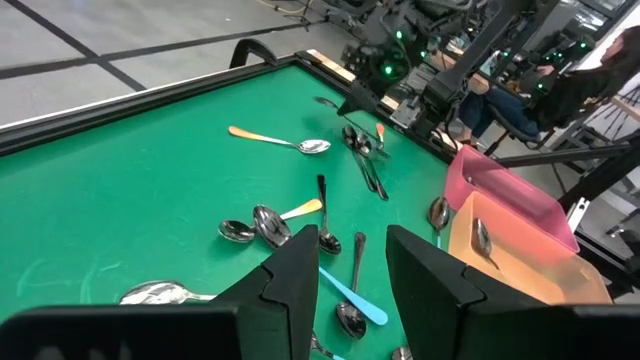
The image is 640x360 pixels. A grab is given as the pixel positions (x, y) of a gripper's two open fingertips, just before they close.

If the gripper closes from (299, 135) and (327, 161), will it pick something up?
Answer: Yes

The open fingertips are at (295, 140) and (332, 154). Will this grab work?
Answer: Yes

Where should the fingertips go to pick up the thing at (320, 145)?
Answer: [[299, 140], [327, 157]]

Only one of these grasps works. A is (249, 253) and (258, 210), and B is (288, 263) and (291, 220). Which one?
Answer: A

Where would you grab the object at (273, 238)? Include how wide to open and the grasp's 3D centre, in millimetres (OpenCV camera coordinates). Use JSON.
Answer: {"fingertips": [[227, 217], [236, 258]], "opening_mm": 55, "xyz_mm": [-103, 60, 362]}

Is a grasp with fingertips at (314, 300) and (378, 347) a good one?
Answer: Yes

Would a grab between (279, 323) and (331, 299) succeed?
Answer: No

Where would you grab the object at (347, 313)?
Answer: [[328, 299], [367, 345]]

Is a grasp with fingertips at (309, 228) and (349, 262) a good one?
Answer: Yes

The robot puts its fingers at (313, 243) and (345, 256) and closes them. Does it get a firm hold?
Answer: Yes

